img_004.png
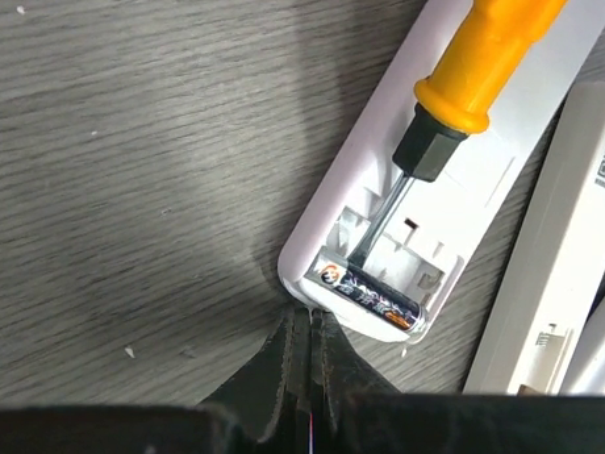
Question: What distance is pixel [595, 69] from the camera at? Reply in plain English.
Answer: The camera is separated from pixel [595, 69] by 19.5 cm.

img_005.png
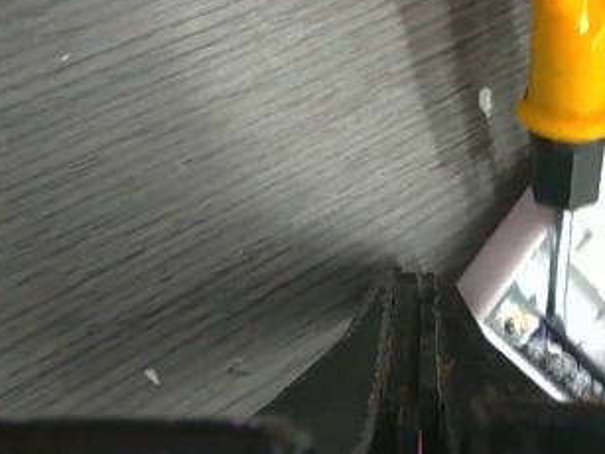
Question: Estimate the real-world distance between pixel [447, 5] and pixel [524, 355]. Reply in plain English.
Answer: A straight line from pixel [447, 5] to pixel [524, 355] would be 7.2 cm long.

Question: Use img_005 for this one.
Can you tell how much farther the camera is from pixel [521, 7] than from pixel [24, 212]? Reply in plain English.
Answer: The depth of pixel [521, 7] minus the depth of pixel [24, 212] comes out to 2.8 cm.

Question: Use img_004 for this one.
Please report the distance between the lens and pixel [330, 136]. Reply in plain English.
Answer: Pixel [330, 136] lies at roughly 14.4 cm from the camera.

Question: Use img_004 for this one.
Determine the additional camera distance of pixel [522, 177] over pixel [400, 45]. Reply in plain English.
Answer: With pixel [400, 45] set to zero depth, pixel [522, 177] sits at 4.1 cm.

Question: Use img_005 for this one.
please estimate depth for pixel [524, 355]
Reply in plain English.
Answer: Pixel [524, 355] appears at a camera distance of 15.6 cm.

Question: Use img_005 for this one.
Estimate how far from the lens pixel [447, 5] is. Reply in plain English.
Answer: From the lens, pixel [447, 5] is about 14.2 cm away.

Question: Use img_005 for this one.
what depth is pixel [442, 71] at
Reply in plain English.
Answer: The distance from the camera to pixel [442, 71] is 14.5 cm.

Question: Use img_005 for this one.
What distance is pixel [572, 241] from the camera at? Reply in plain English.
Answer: The camera sees pixel [572, 241] at a depth of 15.1 cm.

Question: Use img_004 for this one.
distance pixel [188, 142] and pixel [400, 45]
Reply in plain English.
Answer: Measured in 3D, the distance from pixel [188, 142] to pixel [400, 45] is 6.7 cm.

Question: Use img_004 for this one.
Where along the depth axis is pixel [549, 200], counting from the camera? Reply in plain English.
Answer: Pixel [549, 200] appears at a camera distance of 18.4 cm.

